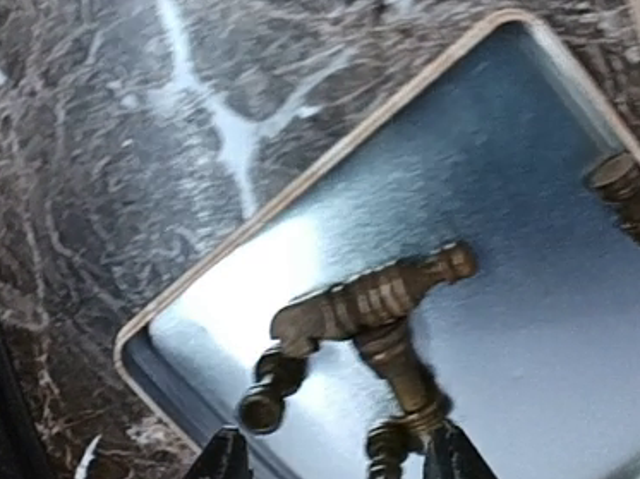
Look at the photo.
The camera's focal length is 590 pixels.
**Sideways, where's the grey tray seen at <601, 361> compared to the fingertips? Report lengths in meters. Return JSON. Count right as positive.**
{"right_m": 0.086}

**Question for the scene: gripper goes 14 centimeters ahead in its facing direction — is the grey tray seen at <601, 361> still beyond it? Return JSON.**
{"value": false}

